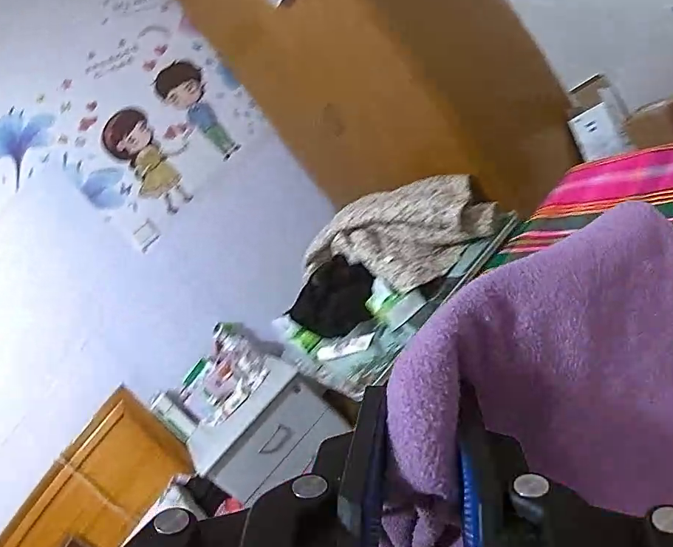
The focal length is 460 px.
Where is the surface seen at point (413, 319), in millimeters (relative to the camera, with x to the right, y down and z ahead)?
(166, 101, 973)

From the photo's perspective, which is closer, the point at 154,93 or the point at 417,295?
the point at 417,295

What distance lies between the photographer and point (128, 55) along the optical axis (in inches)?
60.45

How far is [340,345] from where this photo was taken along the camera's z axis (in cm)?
107.4

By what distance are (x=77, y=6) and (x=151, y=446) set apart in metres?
1.710

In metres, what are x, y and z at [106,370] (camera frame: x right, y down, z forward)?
(-0.825, 0.331, 1.434)

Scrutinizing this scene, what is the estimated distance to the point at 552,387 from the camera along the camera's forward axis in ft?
0.398

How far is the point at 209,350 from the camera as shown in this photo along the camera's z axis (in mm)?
1595

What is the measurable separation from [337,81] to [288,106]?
0.332 meters

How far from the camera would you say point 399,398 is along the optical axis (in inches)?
4.08

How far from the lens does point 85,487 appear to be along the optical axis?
119.9cm

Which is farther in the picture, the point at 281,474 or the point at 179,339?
the point at 179,339

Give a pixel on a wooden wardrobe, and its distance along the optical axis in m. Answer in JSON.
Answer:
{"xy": [351, 19], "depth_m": 1.073}

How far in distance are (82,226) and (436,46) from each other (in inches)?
51.53

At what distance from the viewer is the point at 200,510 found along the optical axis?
1.159 meters

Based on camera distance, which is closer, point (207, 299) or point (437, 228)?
point (437, 228)

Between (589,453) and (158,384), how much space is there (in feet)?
5.249

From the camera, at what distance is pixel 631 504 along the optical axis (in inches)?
4.37
